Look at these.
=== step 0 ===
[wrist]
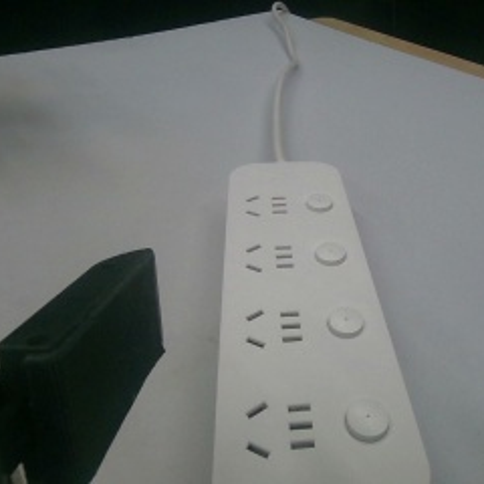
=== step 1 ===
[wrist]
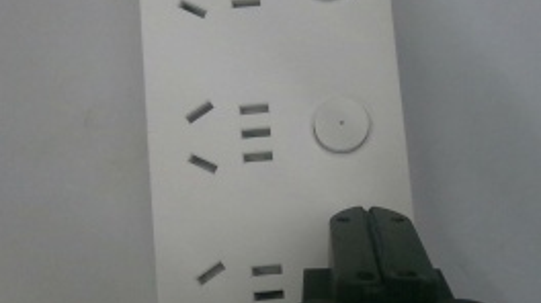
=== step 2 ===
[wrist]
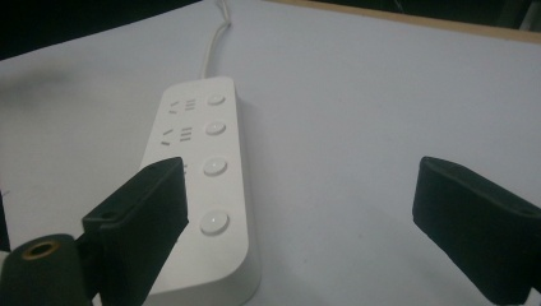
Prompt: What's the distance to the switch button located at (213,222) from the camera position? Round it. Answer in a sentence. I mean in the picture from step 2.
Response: The depth of the switch button located at (213,222) is 6 in.

